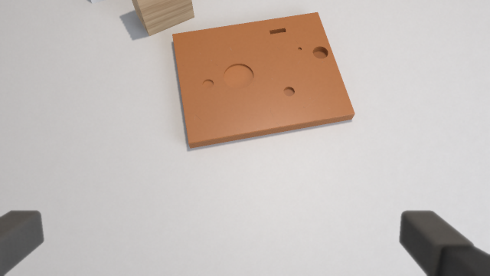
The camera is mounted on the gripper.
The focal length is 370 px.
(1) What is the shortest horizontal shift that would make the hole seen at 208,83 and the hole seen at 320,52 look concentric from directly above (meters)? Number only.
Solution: 0.145
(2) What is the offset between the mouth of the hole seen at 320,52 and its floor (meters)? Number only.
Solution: 0.009
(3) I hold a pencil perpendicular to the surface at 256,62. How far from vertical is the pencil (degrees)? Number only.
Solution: 0
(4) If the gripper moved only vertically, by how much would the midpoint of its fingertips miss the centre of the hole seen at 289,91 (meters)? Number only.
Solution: 0.217
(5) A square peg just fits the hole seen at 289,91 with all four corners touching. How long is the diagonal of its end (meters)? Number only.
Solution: 0.013
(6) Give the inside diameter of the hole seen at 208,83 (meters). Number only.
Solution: 0.013
